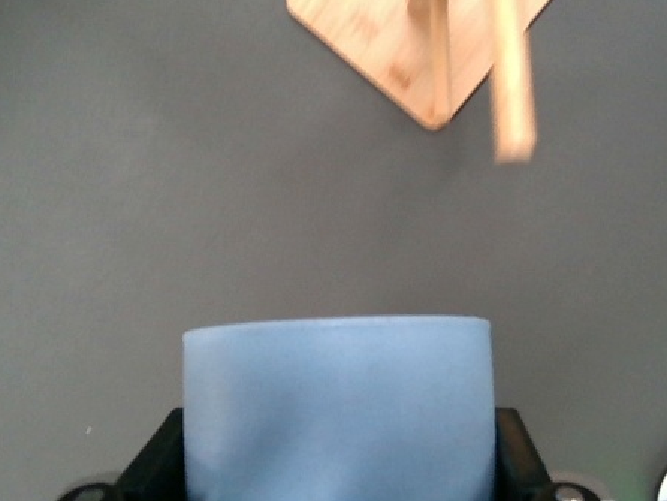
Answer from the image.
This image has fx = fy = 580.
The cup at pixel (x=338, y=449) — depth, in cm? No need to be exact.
approx. 11 centimetres
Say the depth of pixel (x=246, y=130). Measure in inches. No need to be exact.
approx. 19 inches
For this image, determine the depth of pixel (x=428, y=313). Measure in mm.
approx. 518 millimetres
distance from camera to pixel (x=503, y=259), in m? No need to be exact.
approx. 0.50 metres
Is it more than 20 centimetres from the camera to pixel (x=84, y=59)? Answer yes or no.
yes
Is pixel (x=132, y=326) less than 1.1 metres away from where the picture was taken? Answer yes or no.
yes
